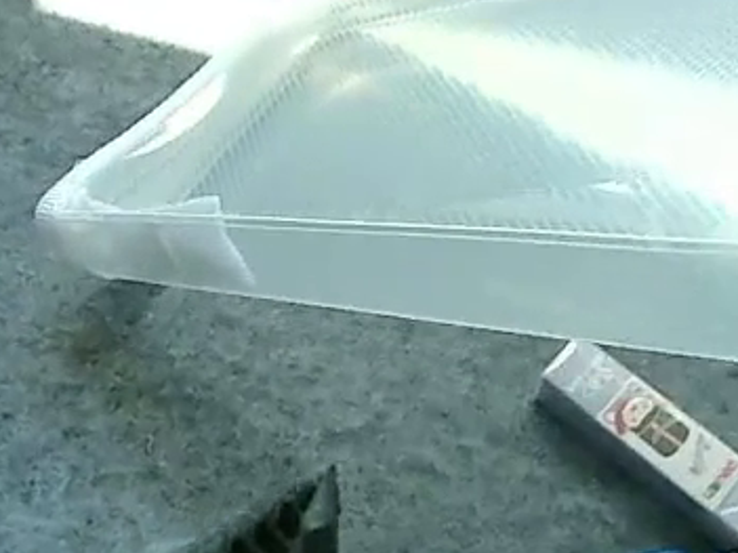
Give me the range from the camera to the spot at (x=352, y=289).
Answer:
Roughly 19.8cm
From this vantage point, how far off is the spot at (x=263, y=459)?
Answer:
Roughly 23.5cm
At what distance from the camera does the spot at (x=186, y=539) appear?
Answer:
Roughly 22.3cm
